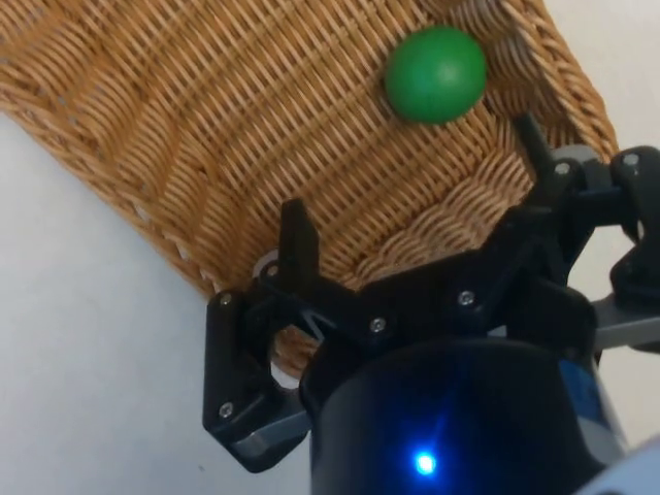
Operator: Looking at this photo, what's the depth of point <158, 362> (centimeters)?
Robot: 37.8
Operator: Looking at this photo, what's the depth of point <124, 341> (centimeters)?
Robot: 36.8
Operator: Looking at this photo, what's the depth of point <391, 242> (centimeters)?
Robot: 34.5
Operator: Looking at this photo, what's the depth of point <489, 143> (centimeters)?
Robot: 33.3
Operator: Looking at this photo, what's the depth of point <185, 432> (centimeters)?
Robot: 40.4
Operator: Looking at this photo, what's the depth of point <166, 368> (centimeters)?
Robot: 38.0
